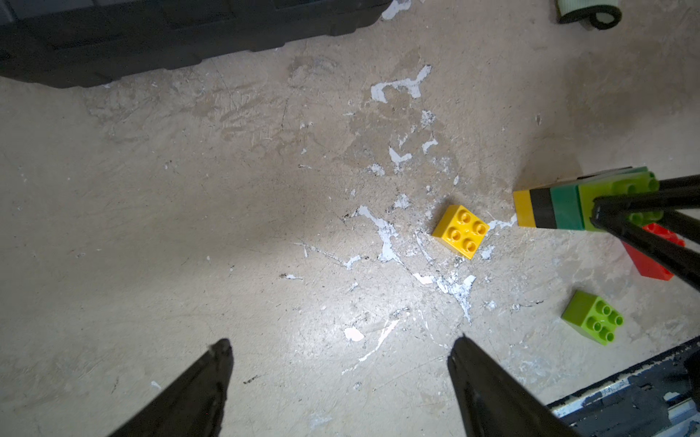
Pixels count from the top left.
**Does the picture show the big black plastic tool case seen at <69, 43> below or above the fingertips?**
In the picture, the big black plastic tool case seen at <69, 43> is above the fingertips.

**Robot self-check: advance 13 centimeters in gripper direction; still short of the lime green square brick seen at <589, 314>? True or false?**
false

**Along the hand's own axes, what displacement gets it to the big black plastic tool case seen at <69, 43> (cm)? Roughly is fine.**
It's 16 centimeters to the left, 11 centimeters up and 11 centimeters forward in the gripper's frame.

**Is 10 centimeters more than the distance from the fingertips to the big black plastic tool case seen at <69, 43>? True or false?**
false

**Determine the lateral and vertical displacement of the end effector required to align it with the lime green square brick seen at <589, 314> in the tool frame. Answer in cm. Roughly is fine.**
To center the lime green square brick seen at <589, 314> on the tool axis, the gripper moves 22 centimeters to the right and 9 centimeters down.

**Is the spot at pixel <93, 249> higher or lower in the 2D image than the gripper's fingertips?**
The spot at pixel <93, 249> is higher in the 2D image.

